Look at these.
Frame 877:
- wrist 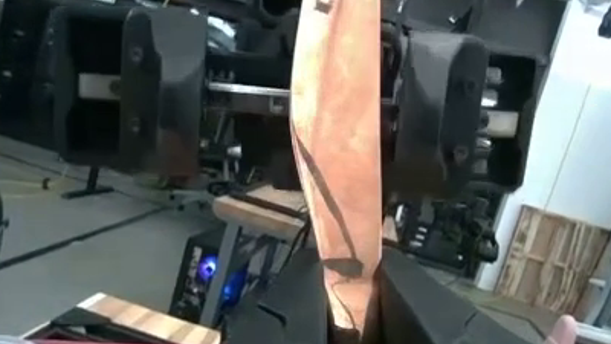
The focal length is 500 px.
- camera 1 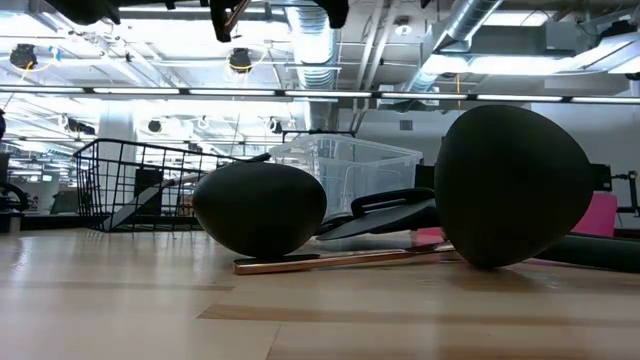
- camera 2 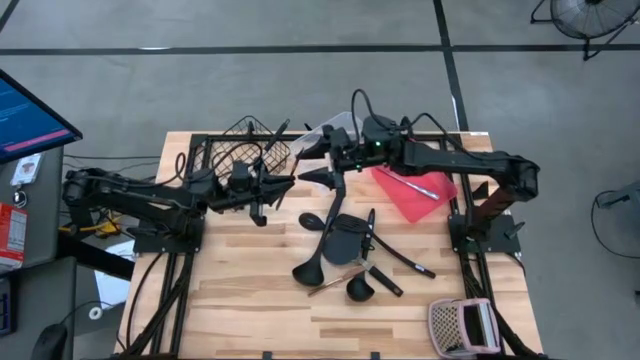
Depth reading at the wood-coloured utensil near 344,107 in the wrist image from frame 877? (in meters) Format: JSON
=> {"value_m": 0.10}
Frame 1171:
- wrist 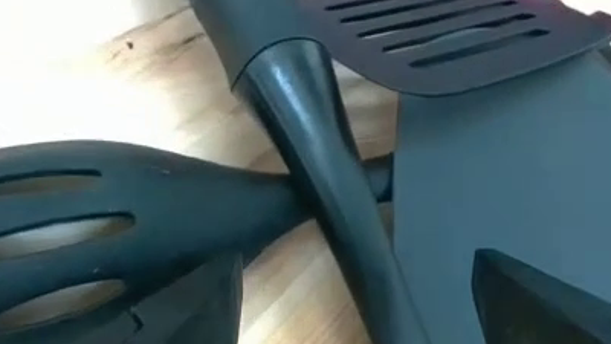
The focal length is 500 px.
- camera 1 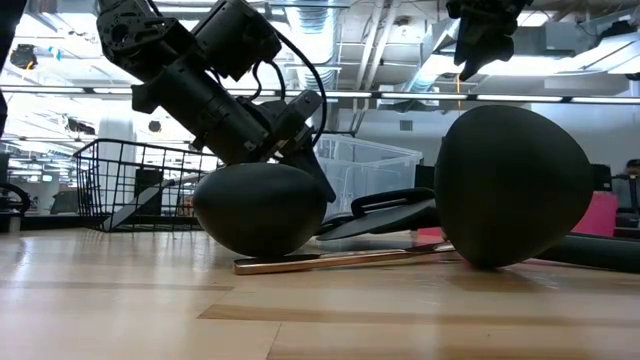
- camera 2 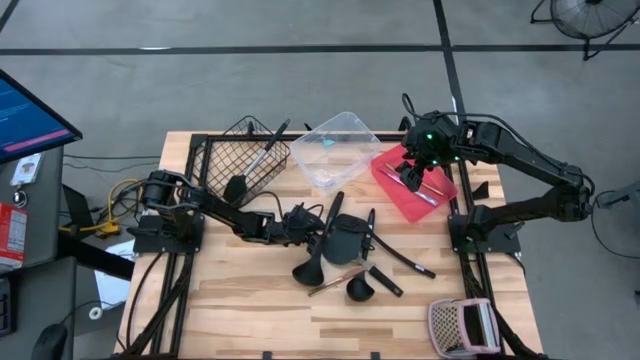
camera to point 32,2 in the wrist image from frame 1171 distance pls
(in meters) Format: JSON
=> {"value_m": 0.14}
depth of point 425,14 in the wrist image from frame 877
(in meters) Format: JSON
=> {"value_m": 4.77}
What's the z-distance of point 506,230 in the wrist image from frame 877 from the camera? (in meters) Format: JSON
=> {"value_m": 4.75}
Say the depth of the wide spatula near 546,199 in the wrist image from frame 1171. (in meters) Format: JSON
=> {"value_m": 0.15}
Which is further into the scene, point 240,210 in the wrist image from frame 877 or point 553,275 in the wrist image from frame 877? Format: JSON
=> {"value": "point 553,275 in the wrist image from frame 877"}
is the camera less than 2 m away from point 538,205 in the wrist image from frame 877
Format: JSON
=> {"value": false}
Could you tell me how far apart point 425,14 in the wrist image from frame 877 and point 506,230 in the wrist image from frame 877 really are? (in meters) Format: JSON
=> {"value_m": 2.23}
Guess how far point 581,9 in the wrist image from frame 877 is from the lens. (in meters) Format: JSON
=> {"value_m": 4.37}
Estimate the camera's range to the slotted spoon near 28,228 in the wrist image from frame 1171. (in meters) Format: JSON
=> {"value_m": 0.11}
